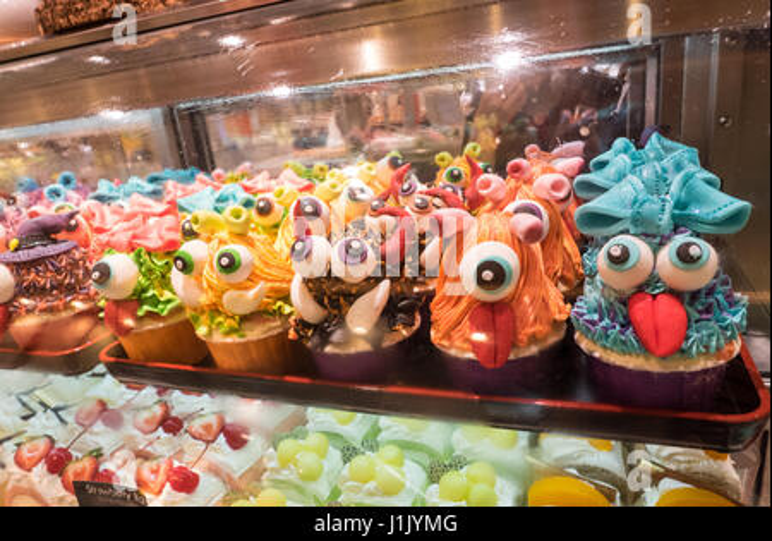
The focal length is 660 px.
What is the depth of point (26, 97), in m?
0.360
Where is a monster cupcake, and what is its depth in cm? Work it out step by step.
Pixel: (657, 282)
Opposite edges: (657, 406), (661, 138)
Apparent size = √((661 - 657)² + (406 - 138)²) = 268 px
Actual size ≈ 11.3 cm
Depth = focal length · actual size / apparent size = 660 · 11.3 / 268 = 27.8 cm
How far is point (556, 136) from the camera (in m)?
0.361
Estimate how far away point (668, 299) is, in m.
0.274
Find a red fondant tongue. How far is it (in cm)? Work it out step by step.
Pixel: (657, 322)
Opposite edges: (639, 292), (676, 351)
Apparent size = √((676 - 639)² + (351 - 292)²) = 70 px
Actual size ≈ 2.9 cm
Depth = focal length · actual size / apparent size = 660 · 2.9 / 70 = 27.3 cm
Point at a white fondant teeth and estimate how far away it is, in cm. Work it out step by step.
Pixel: (367, 308)
Opposite edges: (352, 332), (388, 280)
Apparent size = √((388 - 352)² + (332 - 280)²) = 63 px
Actual size ≈ 3.2 cm
Depth = focal length · actual size / apparent size = 660 · 3.2 / 63 = 33.5 cm
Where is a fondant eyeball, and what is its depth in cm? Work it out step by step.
Pixel: (489, 272)
Opposite edges: (470, 294), (510, 248)
Apparent size = √((510 - 470)² + (294 - 248)²) = 61 px
Actual size ≈ 2.7 cm
Depth = focal length · actual size / apparent size = 660 · 2.7 / 61 = 29.2 cm
